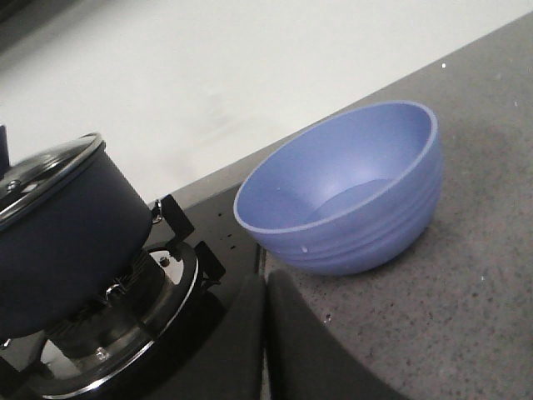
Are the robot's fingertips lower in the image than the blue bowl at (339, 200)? Yes.
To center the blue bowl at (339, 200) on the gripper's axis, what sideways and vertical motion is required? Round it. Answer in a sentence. It's 6 cm to the right and 6 cm down in the gripper's frame.
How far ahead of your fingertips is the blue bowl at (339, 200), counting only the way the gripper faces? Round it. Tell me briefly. The blue bowl: 22 cm.
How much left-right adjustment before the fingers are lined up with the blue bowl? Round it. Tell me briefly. Roughly 6 cm to the right for the blue bowl.
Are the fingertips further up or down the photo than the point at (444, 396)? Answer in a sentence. In the photo, the fingertips appear further up.
